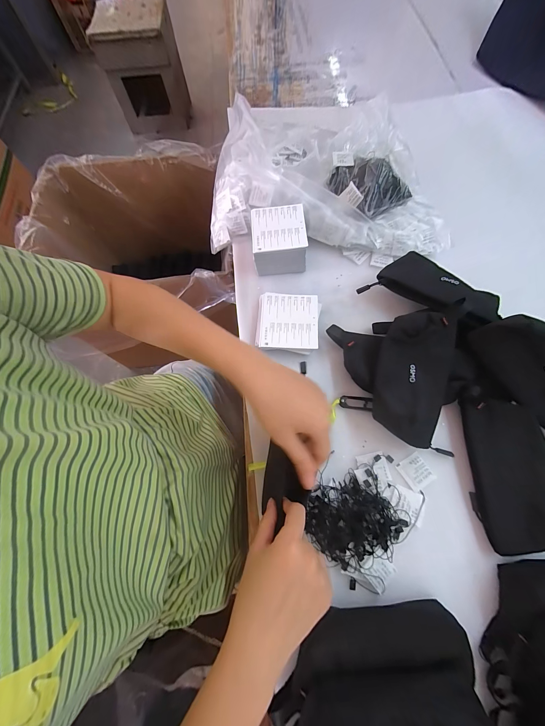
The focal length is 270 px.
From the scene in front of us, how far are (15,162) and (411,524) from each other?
206.8 cm

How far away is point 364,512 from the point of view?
0.35 meters

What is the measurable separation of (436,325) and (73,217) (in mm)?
1327

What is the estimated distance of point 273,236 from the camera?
1.511 ft

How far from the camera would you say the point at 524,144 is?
2.234 feet

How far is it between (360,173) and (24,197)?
5.728ft

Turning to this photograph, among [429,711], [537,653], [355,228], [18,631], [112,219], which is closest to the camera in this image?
[18,631]

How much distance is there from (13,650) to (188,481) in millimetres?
174

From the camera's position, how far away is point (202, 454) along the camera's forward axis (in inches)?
14.13

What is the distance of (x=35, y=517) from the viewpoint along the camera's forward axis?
18.2 cm

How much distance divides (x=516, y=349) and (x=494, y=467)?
0.528ft

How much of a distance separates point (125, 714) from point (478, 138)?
4.442 ft

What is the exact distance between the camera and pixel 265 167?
468mm

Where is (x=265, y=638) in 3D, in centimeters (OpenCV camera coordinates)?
(-0.5, 21.2, 20.7)

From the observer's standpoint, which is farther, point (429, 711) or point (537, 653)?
point (537, 653)

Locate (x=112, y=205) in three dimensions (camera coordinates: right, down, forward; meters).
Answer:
(-0.609, -0.600, 1.023)

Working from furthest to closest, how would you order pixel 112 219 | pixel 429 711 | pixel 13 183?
pixel 13 183 > pixel 112 219 > pixel 429 711

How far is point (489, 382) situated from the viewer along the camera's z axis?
15.04 inches

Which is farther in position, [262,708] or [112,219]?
[112,219]

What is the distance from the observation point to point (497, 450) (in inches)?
14.36

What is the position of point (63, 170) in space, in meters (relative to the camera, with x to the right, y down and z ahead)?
(-0.701, -0.644, 0.902)

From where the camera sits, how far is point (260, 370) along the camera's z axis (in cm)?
25.7

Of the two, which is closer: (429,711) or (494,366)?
(429,711)
